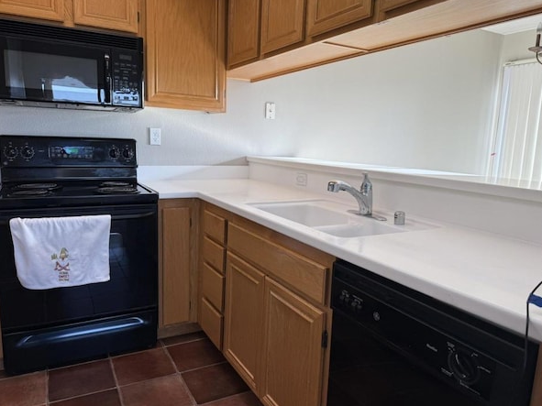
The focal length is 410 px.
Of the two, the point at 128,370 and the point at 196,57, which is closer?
the point at 128,370

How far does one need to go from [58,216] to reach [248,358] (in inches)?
42.8

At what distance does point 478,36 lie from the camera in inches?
163

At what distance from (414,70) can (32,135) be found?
294cm

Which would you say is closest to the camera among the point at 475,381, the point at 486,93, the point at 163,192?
the point at 475,381

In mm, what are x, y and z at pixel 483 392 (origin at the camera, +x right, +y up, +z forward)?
(407, -363, 787)

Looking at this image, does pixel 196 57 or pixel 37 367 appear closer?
pixel 37 367

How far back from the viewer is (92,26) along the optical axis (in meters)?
2.17

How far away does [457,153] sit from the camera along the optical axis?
13.5 ft

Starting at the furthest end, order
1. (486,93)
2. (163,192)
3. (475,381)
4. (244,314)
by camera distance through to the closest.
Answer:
(486,93)
(163,192)
(244,314)
(475,381)

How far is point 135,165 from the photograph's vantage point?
2587 millimetres

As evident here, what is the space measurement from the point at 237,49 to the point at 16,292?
5.70 ft

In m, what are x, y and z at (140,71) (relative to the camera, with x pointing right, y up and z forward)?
(-0.71, 0.72, 2.26)

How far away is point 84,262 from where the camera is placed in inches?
77.7

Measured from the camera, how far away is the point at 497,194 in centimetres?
138

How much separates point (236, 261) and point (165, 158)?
1.15 metres

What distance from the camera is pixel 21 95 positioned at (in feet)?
6.67

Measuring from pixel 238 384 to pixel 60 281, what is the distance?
38.0 inches

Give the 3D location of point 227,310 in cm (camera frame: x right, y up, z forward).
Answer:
(-21, -51, 198)

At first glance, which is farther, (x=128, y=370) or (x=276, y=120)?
(x=276, y=120)

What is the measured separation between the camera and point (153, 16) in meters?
2.33

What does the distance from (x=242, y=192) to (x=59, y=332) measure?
1157 mm

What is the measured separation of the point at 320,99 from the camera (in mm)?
3127
